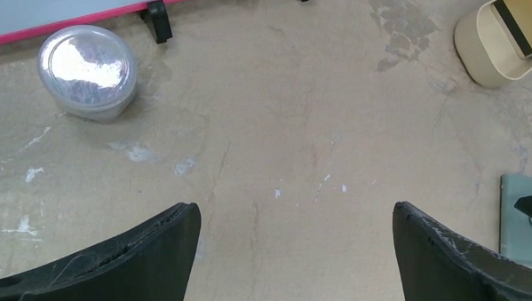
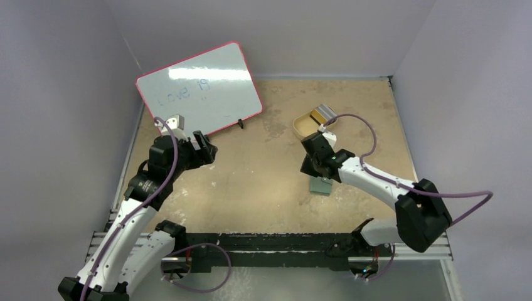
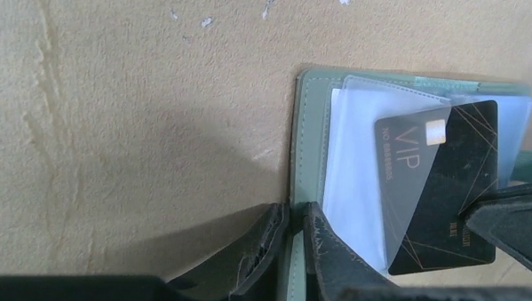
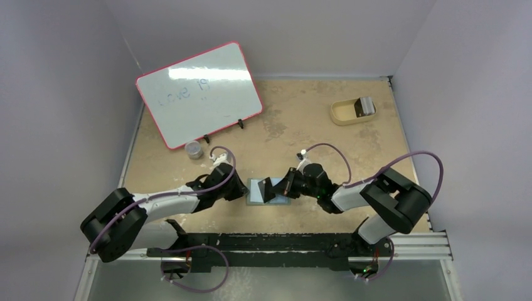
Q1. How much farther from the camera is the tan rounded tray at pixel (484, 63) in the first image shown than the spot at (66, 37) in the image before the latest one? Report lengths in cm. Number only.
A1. 32.3

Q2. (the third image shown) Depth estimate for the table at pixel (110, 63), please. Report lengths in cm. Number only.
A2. 11.1

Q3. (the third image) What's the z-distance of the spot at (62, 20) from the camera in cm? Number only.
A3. 10.3

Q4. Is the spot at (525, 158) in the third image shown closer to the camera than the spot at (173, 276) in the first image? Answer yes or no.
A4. no

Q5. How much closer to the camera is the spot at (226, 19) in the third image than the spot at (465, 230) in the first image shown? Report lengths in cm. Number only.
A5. 30.0

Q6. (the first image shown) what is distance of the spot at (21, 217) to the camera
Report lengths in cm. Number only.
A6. 29.7

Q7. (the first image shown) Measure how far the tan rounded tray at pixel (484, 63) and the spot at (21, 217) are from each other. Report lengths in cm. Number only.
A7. 48.2

